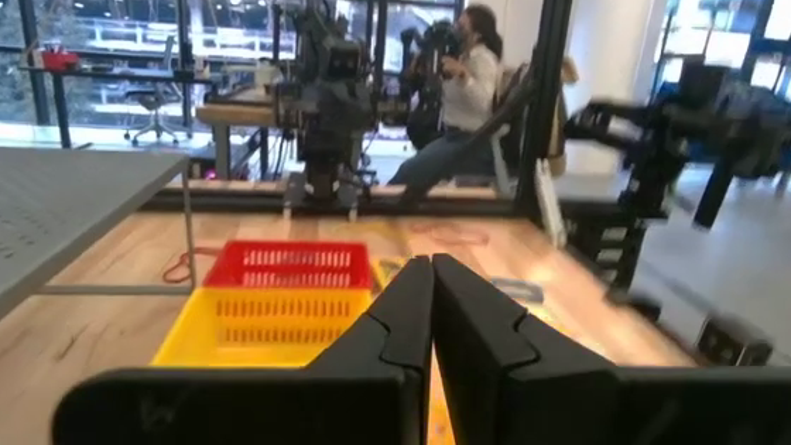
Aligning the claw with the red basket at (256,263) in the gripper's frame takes 16.4 centimeters left and 19.0 centimeters down.
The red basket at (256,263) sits 43.5 centimeters from the gripper's fingertips.
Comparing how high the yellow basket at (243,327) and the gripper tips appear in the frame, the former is lower.
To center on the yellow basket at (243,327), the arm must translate left.
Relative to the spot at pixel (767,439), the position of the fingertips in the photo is higher.
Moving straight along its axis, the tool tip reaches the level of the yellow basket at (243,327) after 24.6 centimeters.
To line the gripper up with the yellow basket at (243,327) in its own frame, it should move 14.4 centimeters left and 19.4 centimeters down.
